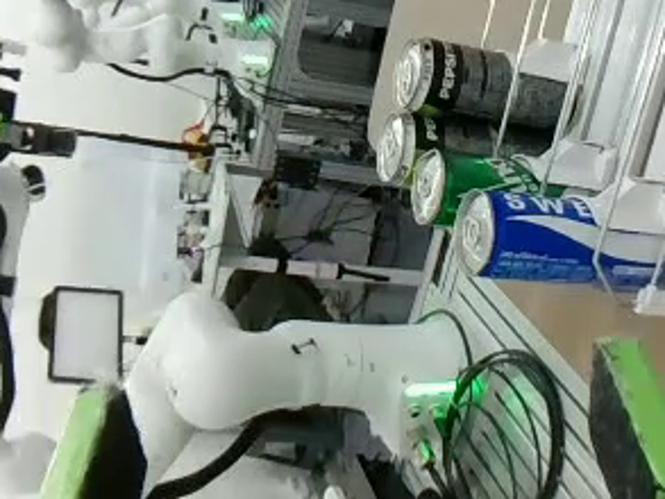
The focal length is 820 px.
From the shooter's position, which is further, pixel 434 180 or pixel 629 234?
pixel 434 180

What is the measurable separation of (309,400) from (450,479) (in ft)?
0.673

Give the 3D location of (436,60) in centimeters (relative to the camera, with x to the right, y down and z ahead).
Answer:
(7.3, -13.3, 56.7)

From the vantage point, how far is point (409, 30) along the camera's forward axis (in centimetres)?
101.6

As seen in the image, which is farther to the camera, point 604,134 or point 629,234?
point 604,134

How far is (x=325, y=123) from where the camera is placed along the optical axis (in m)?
2.993

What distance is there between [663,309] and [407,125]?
22.5cm

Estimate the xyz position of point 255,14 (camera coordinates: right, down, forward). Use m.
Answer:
(-0.298, -0.866, 2.982)

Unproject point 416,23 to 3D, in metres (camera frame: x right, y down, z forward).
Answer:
(0.102, -0.280, 0.995)

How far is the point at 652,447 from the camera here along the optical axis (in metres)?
0.111

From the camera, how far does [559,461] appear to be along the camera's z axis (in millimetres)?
858

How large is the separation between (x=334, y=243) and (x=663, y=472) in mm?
3403

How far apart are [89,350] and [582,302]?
0.982m

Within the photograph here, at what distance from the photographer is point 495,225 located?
45.5 cm

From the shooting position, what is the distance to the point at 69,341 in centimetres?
137.1

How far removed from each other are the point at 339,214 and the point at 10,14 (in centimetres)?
200.1

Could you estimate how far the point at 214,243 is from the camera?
106.46 inches

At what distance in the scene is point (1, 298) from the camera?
101.4 cm

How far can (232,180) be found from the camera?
9.961 feet

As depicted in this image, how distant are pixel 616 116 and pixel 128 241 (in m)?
3.480
